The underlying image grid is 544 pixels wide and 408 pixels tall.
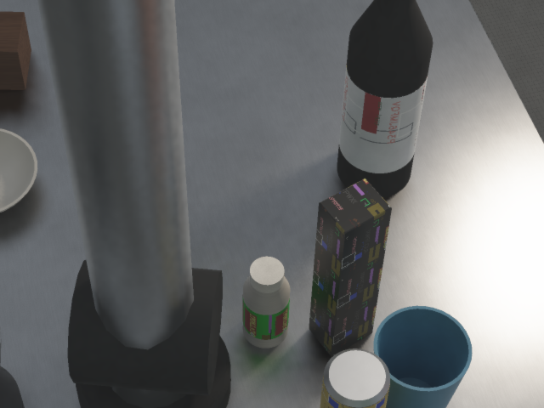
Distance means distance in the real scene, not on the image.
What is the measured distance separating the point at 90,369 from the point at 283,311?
193 mm

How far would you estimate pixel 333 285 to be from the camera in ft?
3.538

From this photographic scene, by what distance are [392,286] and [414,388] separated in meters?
0.194

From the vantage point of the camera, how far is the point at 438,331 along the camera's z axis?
109.2 centimetres

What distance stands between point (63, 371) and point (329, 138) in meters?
0.373

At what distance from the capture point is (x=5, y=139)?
1285 millimetres

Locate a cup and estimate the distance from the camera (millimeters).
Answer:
(422, 356), 1122 millimeters

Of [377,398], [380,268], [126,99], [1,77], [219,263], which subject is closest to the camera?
[126,99]

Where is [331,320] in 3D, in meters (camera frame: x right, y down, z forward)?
(0.052, 0.102, 1.120)

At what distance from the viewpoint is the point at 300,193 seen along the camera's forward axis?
1.277 metres

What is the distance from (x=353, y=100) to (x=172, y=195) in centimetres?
35.9

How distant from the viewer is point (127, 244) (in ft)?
2.910

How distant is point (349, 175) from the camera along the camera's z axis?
126.4 cm

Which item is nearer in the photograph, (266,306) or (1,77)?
(266,306)

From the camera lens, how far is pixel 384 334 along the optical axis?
1.078 m

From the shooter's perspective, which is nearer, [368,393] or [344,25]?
[368,393]

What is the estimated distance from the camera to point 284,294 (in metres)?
1.116

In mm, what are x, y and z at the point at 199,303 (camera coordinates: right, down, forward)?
(-58, 79, 1012)
